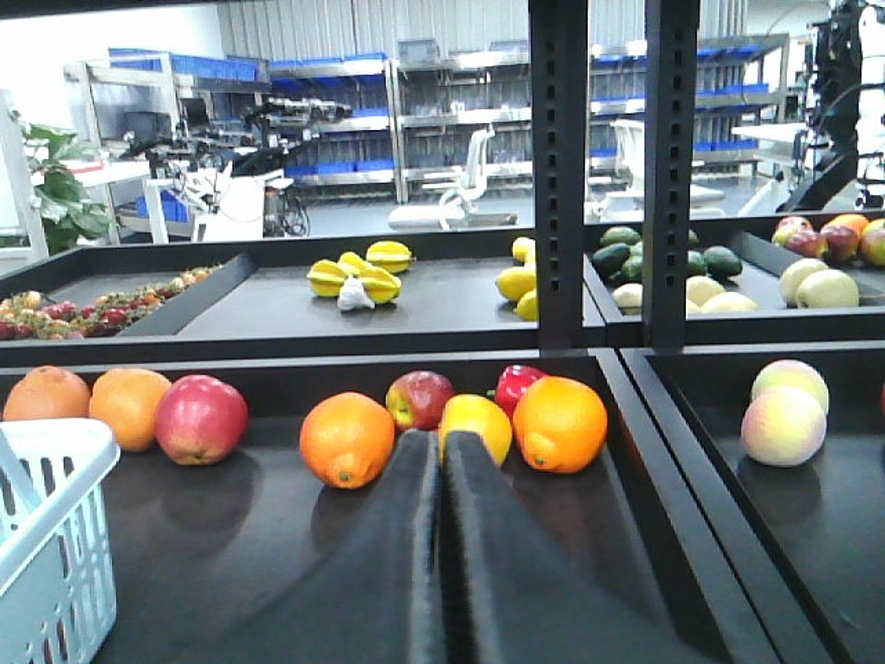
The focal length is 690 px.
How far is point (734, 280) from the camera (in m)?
1.308
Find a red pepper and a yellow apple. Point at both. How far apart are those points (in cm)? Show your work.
Red pepper: pixel (516, 385), depth ≈ 74.8 cm
Yellow apple: pixel (476, 418), depth ≈ 65.4 cm
Difference in the image plane ≈ 5.3 cm
Depth difference = 74.8 − 65.4 = 9.4 cm
Total distance = √(difference in the image plane² + depth difference²) = √(5.3² + 9.4²) = 10.8 cm
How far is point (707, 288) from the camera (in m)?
1.041
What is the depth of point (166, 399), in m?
0.730
